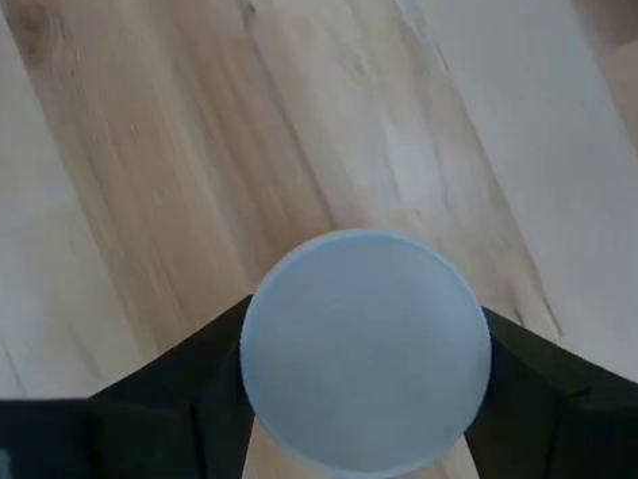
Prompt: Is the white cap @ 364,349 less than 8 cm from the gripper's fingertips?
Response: yes

